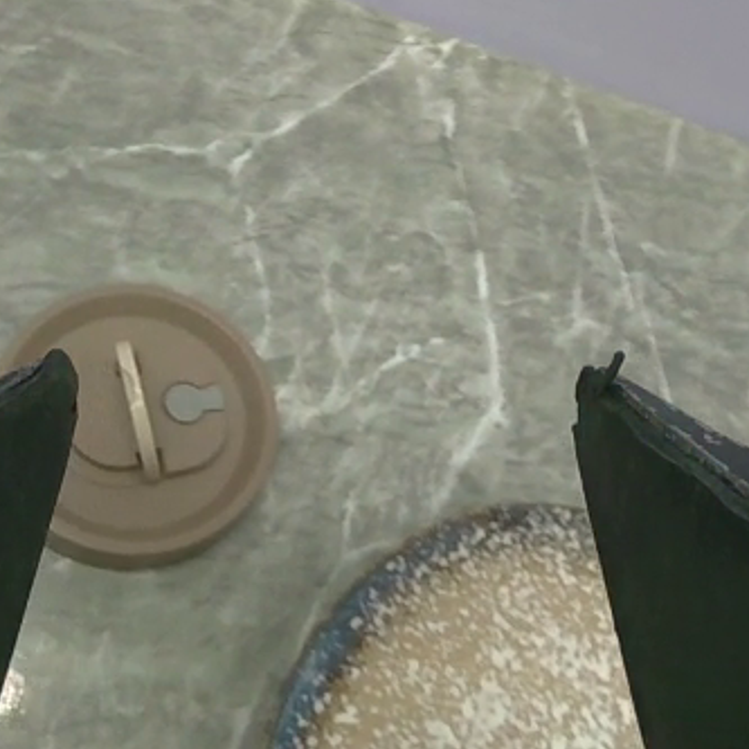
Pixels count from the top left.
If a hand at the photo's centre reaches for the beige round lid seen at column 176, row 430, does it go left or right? Left
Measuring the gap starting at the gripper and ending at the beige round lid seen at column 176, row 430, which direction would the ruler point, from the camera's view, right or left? Left
